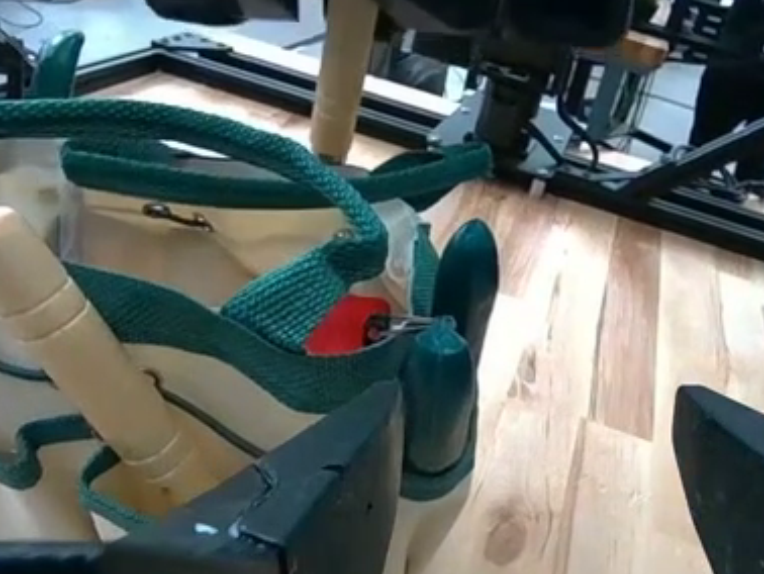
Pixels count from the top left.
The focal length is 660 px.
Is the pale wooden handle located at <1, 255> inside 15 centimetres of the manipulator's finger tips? Yep.
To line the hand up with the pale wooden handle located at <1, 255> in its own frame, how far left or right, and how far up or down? Left 9.8 centimetres / up 2.4 centimetres.
